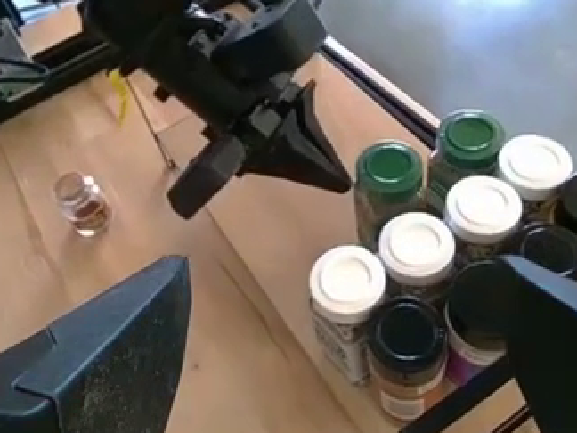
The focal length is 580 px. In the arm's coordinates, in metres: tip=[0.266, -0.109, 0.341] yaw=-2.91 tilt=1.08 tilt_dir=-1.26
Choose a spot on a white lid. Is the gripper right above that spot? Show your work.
White lid: at (348, 275)
Where the gripper would land: below the image
Gap right in the image ≈ -0.007 m
Gap up in the image ≈ 0.121 m
Image right, in the arm's axes = (cos(yaw), sin(yaw)) = (cos(-2.91), sin(-2.91)) = (-0.973, -0.230)
Image up, in the arm's axes = (-sin(yaw), cos(yaw)) = (0.230, -0.973)
Move = gap right × image right + gap up × image up = -0.007 × (-0.973, -0.230) + 0.121 × (0.230, -0.973) = (0.035, -0.116) m
Goal = tip + move = (0.266, -0.109) + (0.035, -0.116) = (0.301, -0.225) m
Length of the move = √(0.035² + (-0.116)²) = 0.121 m
Lined up (within 0.02 m)? 0.121 ≥ 0.02, so no
